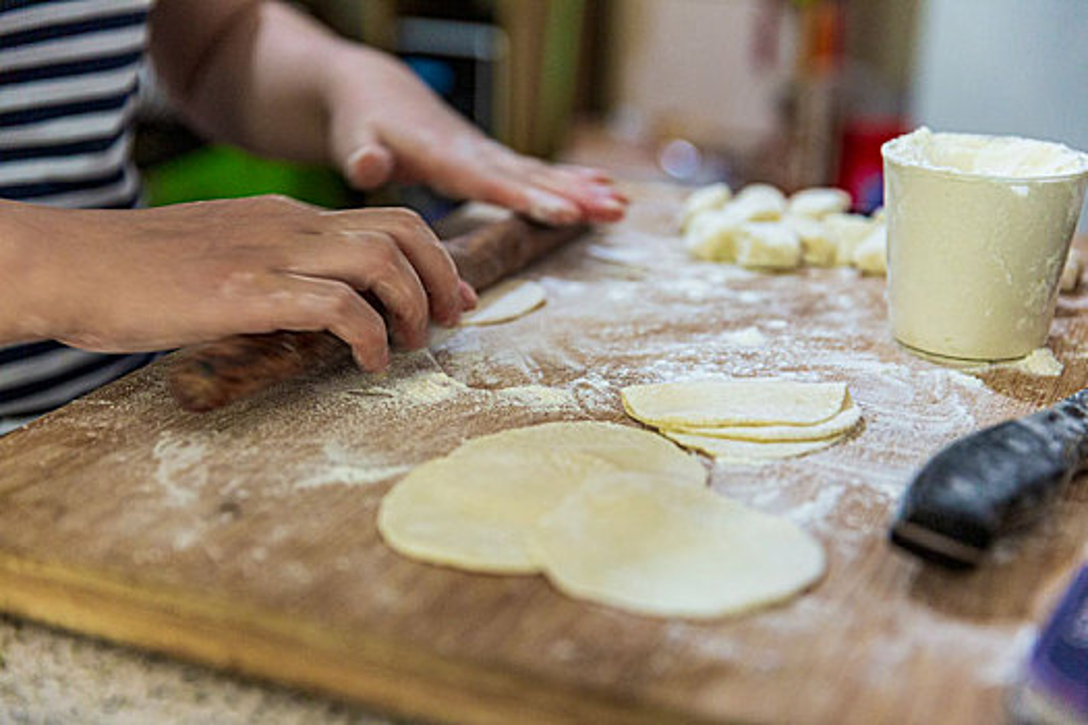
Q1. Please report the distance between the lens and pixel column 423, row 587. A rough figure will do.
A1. 25 inches

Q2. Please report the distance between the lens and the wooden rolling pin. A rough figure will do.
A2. 31 inches

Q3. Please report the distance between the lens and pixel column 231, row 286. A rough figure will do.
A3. 29 inches

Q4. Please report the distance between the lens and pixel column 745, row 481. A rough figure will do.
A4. 28 inches

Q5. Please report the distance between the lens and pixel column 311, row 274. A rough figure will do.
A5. 30 inches

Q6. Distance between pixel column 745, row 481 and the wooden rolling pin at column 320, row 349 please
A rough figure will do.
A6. 9 inches

